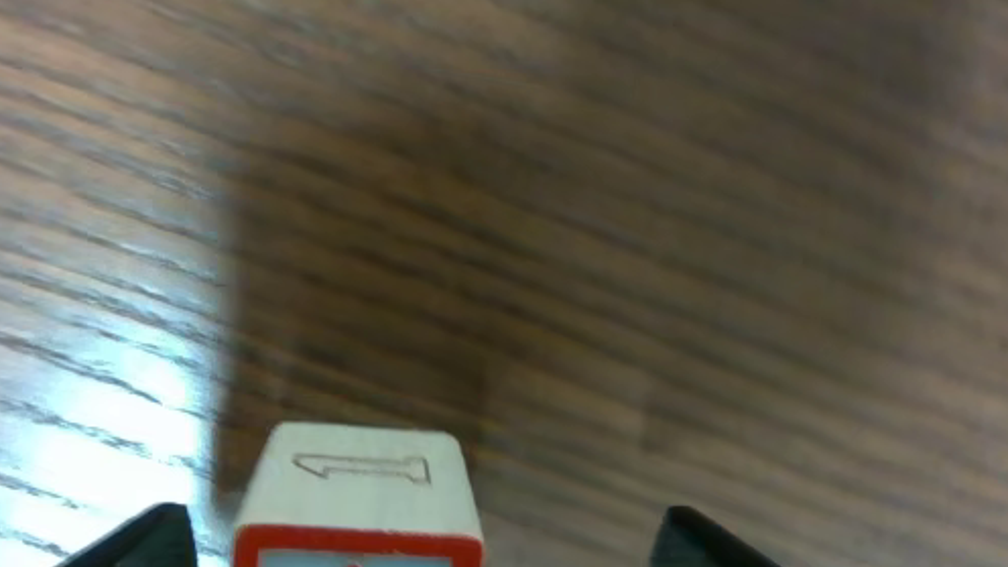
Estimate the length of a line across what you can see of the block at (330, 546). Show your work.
True size ≈ 2.9 cm
Opposite edges: (234, 546), (482, 546)
Size in pixels = 482 - 234 = 248 px
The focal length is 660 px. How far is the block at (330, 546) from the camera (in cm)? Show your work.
Depth = focal length * true size / size in pixels = 660 * 2.9 / 248 = 7.7 cm
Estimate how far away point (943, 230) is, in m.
0.11
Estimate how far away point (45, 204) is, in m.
0.10
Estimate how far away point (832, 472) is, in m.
0.12
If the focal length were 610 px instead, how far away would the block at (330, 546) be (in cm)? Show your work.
Depth = focal length * true size / size in pixels = 610 * 2.9 / 248 = 7.1 cm
